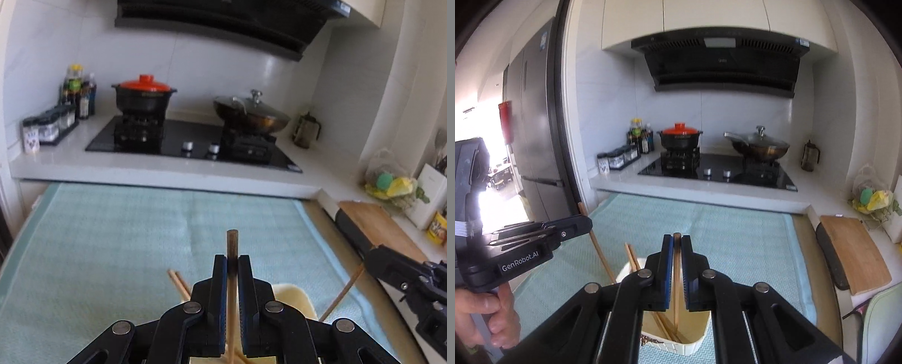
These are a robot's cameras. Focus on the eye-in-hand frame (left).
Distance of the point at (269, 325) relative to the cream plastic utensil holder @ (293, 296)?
Estimated: 23.5 centimetres.

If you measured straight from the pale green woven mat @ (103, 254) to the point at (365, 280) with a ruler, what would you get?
About 62.0 centimetres.

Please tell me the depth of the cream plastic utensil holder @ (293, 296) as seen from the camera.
About 26.7 centimetres from the camera.

